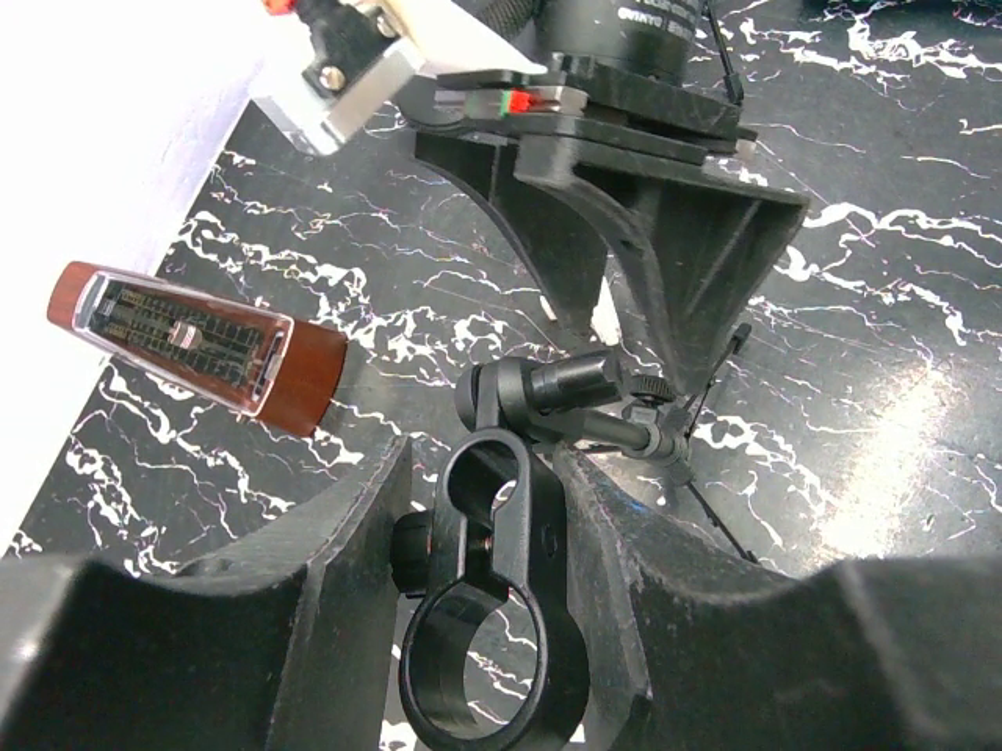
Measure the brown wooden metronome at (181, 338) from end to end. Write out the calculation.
Physical span ~ 20.7 cm
Opposite edges: (51, 295), (334, 389)
Apparent span = sqrt((334 - 51)**2 + (389 - 295)**2) = 298 px
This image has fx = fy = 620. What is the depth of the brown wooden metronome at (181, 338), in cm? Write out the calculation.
Depth = focal length * physical span / apparent span = 620 * 20.7 / 298 = 43.1 cm
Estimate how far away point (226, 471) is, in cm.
52.1
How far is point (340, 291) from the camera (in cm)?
52.5
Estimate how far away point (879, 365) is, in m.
0.401
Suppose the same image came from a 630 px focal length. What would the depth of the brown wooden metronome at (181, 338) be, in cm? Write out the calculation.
Depth = focal length * physical span / apparent span = 630 * 20.7 / 298 = 43.8 cm
